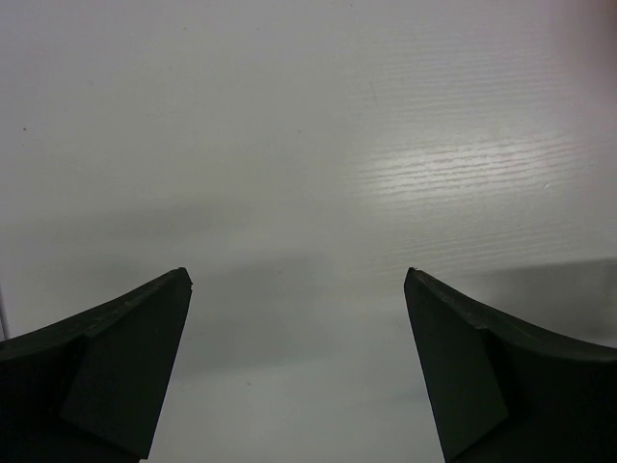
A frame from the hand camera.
What's the distance from my viewpoint to pixel (x=176, y=204) (mm)?
268 millimetres

What's the distance from my viewpoint to pixel (x=449, y=422) (mm)?
103 millimetres

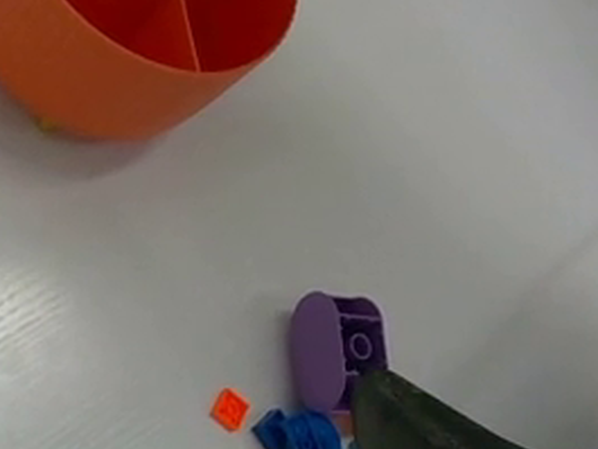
What's the distance from my viewpoint to pixel (x=535, y=238) (mm)?
653 millimetres

What's the distance from my viewpoint to pixel (x=89, y=292) (mm)?
414 millimetres

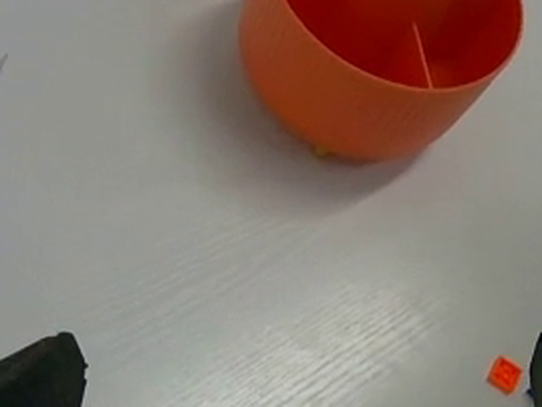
What's the distance from my viewpoint to pixel (x=422, y=319) (mm)?
442 millimetres

What's the distance from my viewpoint to pixel (x=214, y=142) (mm)?
461 millimetres

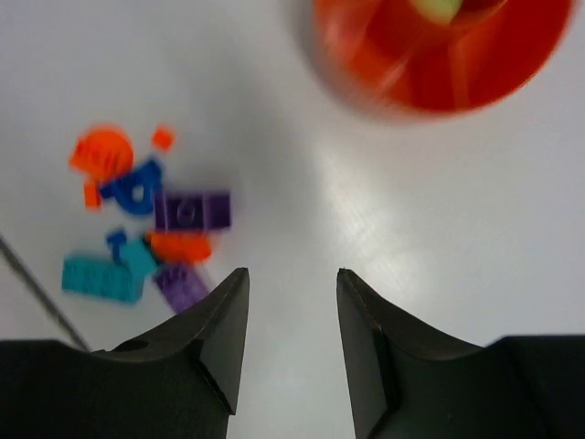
What's the distance from my viewpoint to pixel (x=59, y=230) (mm)?
317 millimetres

What's the distance from my viewpoint to pixel (x=101, y=197) (mm)?
299 millimetres

